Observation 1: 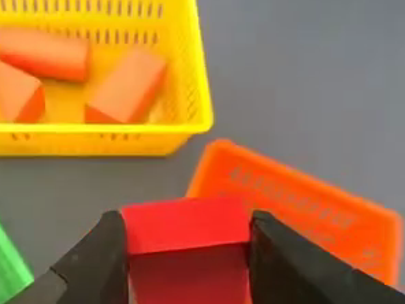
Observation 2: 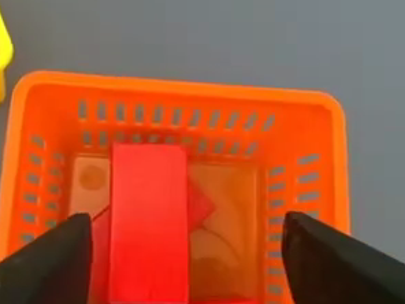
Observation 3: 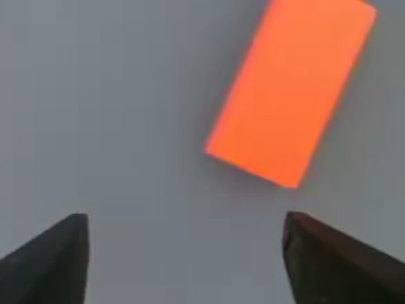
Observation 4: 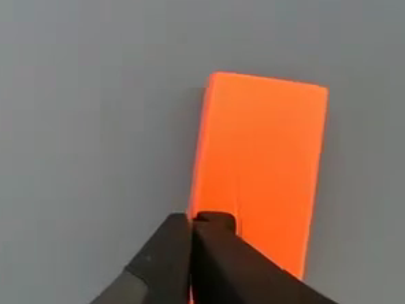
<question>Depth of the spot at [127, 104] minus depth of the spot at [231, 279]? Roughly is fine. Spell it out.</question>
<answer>five centimetres</answer>
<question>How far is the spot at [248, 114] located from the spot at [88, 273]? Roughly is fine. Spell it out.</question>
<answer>six centimetres</answer>
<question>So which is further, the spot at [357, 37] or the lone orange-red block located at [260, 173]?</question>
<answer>the spot at [357, 37]</answer>
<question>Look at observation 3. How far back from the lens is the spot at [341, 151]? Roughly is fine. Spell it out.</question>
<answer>seventeen centimetres</answer>
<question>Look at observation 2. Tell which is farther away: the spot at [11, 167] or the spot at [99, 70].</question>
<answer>the spot at [99, 70]</answer>
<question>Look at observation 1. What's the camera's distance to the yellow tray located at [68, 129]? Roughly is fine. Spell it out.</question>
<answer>twenty-four centimetres</answer>
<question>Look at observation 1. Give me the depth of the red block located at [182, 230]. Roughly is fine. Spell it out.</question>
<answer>eleven centimetres</answer>
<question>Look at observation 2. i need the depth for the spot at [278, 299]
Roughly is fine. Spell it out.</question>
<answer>eighteen centimetres</answer>
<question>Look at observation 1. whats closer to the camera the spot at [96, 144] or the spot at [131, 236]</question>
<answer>the spot at [131, 236]</answer>
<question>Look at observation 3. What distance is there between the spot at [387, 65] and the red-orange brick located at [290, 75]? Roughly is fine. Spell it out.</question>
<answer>five centimetres</answer>
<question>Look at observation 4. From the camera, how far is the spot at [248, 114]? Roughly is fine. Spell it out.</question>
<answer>eleven centimetres</answer>
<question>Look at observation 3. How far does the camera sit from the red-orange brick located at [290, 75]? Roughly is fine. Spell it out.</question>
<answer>fifteen centimetres</answer>
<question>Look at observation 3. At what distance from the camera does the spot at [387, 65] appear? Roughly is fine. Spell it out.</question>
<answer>seventeen centimetres</answer>
